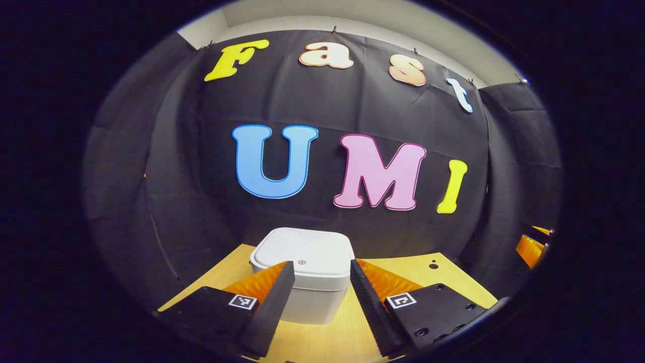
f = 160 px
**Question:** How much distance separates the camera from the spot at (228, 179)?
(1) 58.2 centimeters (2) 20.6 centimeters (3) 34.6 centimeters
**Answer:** (1) 58.2 centimeters

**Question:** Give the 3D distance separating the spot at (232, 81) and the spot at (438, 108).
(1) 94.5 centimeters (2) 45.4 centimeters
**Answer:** (1) 94.5 centimeters

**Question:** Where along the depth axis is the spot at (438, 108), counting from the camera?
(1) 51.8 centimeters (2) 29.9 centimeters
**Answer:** (1) 51.8 centimeters

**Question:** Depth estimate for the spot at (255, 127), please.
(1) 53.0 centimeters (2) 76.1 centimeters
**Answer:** (1) 53.0 centimeters

